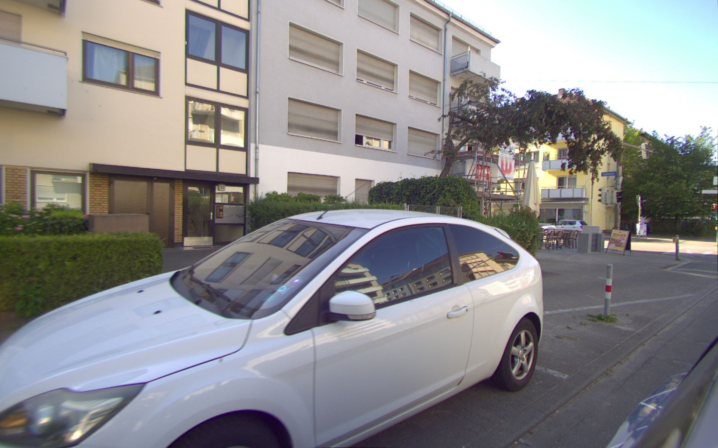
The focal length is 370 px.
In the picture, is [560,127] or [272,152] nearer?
[560,127]

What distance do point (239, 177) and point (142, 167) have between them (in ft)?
9.43

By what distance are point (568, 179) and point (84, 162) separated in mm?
40000

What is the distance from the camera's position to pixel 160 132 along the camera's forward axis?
38.5ft

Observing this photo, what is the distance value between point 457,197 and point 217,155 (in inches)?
322

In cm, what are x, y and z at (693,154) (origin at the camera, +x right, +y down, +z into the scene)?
(3058, -570, 3347)

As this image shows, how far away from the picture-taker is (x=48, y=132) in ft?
32.8

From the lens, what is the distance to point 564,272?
9365 millimetres

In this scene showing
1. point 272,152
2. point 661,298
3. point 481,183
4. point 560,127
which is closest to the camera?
point 661,298

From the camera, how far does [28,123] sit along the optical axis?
9730mm

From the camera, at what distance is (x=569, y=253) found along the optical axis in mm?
14629

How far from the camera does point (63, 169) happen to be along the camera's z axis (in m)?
10.2

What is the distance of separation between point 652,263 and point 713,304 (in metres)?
6.79

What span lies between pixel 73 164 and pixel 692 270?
1852cm

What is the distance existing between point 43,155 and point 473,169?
1812 cm

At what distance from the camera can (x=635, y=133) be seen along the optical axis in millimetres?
43015

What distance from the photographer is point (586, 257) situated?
530 inches

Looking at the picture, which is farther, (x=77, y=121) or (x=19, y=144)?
(x=77, y=121)

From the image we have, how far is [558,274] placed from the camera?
8.99 meters

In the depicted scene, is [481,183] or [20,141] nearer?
[20,141]

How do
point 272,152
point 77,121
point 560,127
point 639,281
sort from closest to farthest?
point 639,281
point 77,121
point 560,127
point 272,152

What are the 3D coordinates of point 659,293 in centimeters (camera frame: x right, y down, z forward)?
(618, 144, 750)

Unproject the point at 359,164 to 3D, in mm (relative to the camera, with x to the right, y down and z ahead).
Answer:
(218, -2410, 16782)
